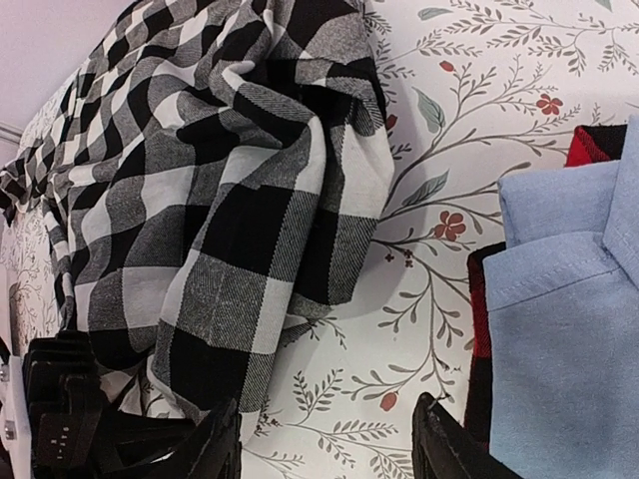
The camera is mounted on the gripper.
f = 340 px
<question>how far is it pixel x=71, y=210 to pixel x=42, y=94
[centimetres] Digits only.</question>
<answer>47.7</answer>
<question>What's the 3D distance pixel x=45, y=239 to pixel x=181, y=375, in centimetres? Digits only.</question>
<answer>38.4</answer>
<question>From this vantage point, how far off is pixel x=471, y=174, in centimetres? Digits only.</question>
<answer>16.0</answer>
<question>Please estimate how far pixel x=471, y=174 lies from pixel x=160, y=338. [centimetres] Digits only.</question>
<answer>17.7</answer>
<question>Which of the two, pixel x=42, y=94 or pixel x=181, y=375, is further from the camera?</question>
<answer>pixel x=42, y=94</answer>
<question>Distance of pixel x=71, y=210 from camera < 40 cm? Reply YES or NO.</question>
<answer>YES.</answer>
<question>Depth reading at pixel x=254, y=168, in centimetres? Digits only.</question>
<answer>16.9</answer>
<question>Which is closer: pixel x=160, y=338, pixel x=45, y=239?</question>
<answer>pixel x=160, y=338</answer>
